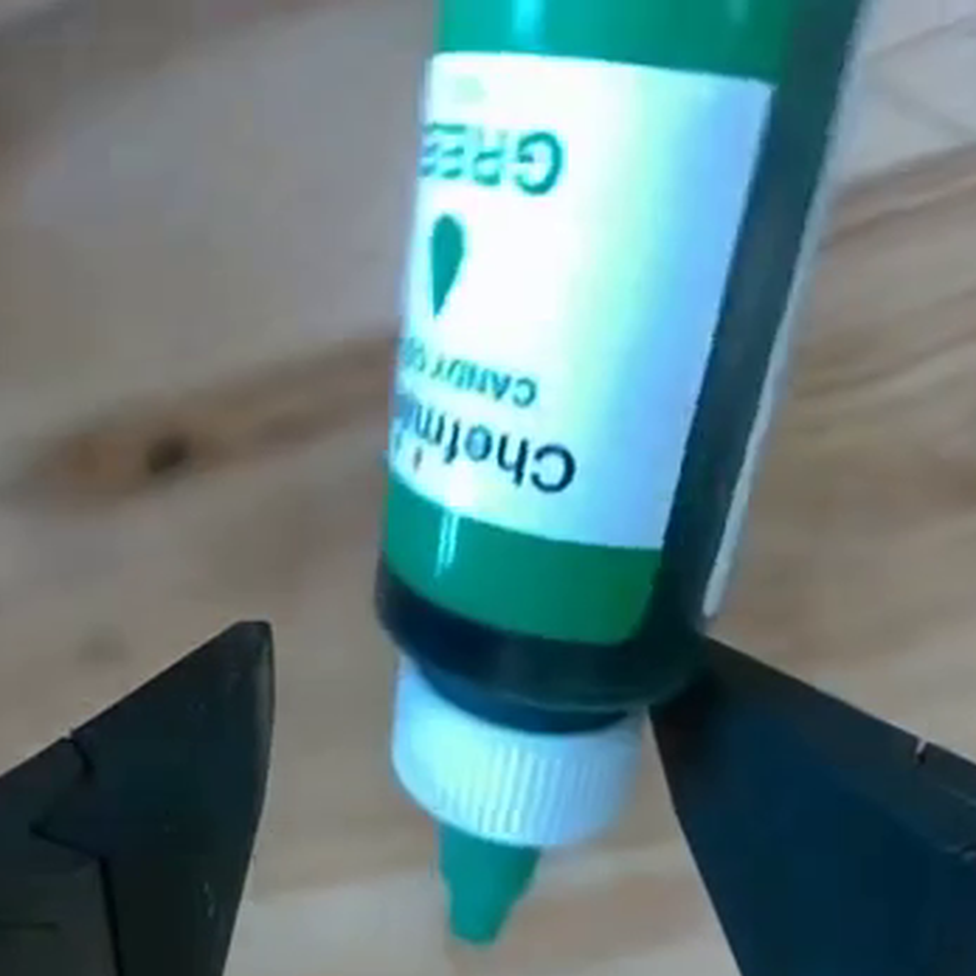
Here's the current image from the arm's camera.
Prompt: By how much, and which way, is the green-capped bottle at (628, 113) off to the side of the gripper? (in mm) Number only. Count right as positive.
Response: 7

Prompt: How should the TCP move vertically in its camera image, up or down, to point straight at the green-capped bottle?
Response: up

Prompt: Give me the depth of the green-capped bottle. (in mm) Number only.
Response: 65

